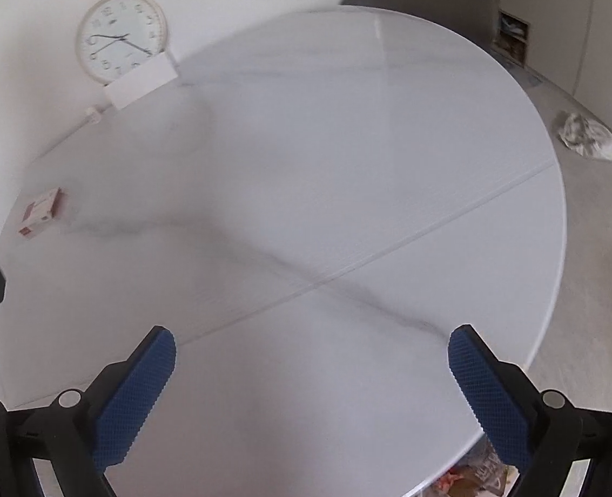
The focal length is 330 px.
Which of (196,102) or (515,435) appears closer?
(515,435)

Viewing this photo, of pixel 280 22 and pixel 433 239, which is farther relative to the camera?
pixel 280 22

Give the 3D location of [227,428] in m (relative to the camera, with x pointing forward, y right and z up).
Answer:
(0.289, -0.078, -0.179)

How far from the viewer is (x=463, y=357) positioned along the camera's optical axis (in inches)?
3.91

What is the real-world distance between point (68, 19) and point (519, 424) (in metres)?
1.032

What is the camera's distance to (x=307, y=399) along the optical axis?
0.289 metres

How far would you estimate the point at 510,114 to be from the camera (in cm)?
40.4

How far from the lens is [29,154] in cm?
75.5

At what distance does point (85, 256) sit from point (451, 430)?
1.864 feet

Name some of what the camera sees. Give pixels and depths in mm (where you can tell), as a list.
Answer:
- round white marble table [312, 162]: 441 mm
- wall clock [121, 39]: 636 mm
- crumpled white paper [590, 136]
- grey chair [423, 2]: 646 mm

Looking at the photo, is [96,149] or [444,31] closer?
[444,31]

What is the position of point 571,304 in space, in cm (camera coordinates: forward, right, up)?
(86.5, 91.3, -20.2)

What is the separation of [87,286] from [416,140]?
53.4 cm

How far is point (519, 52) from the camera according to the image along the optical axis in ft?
4.889

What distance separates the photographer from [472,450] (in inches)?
20.57

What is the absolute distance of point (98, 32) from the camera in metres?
0.598

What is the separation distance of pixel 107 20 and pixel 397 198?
836 mm

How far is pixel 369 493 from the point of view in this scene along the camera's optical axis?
0.230 metres
